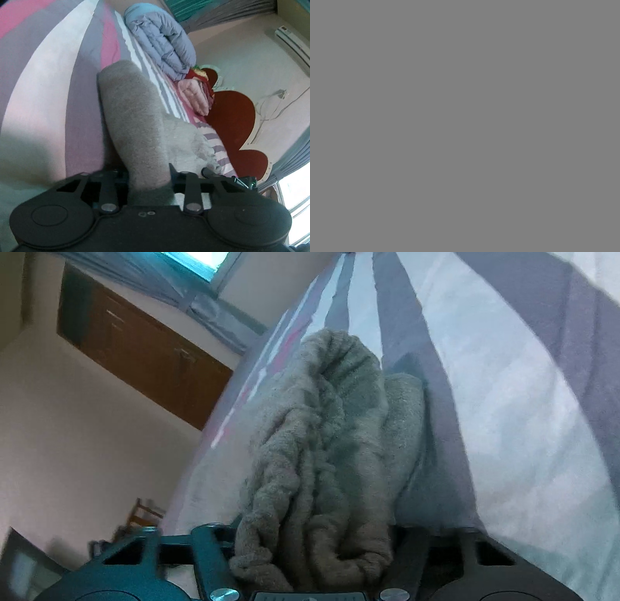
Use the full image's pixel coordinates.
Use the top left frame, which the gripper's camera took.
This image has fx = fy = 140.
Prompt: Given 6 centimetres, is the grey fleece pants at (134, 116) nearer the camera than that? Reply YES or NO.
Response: NO

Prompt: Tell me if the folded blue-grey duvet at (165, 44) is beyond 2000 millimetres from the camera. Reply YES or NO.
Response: NO

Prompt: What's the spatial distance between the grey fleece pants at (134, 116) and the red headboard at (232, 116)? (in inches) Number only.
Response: 53.1

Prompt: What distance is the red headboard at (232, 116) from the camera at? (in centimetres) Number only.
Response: 121.9

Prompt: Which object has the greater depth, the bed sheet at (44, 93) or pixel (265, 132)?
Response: pixel (265, 132)

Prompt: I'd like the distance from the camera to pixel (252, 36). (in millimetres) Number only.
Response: 1261

